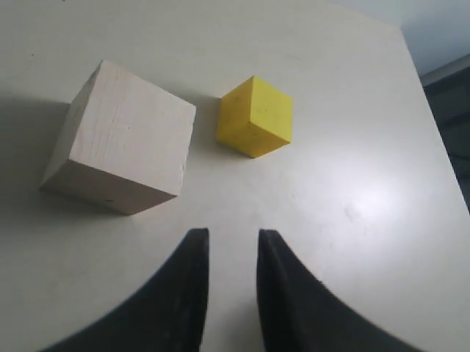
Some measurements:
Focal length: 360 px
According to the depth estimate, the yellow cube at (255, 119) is 36.7 cm from the camera.
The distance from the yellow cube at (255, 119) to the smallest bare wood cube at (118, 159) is 16.4 cm.
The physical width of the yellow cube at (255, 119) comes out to 8.1 cm.
